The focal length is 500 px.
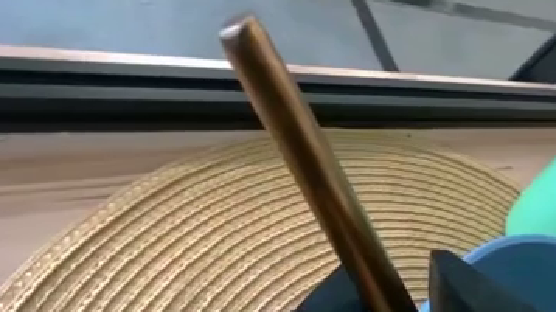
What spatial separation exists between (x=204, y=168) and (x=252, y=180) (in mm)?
20

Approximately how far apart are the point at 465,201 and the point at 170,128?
152mm

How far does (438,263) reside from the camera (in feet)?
0.310

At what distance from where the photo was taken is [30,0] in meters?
1.322

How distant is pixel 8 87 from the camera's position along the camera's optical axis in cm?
19.4

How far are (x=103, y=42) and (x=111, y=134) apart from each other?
3.918 ft

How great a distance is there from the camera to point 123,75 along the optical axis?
213mm

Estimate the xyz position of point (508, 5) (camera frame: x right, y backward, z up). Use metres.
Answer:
(1.122, -2.350, 0.739)

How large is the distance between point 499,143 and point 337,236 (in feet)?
0.852

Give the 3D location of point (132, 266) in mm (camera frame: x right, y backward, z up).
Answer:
(-49, -182, -39)

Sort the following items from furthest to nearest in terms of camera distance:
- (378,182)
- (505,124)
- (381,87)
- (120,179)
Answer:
1. (505,124)
2. (381,87)
3. (378,182)
4. (120,179)

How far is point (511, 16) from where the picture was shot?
2.298 meters

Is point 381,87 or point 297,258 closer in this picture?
point 297,258

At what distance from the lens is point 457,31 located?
2.018 m

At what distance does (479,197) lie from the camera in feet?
0.861

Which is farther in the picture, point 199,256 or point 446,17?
point 446,17

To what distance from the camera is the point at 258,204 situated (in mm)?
213

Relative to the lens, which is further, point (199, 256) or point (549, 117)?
point (549, 117)

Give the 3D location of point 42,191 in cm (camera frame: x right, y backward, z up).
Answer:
(-8.0, -18.9, -1.3)

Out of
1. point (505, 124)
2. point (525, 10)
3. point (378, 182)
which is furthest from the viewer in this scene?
point (525, 10)

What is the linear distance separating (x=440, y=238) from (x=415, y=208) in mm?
19

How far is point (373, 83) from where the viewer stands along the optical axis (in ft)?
0.878

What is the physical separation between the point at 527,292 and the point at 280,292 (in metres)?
0.093
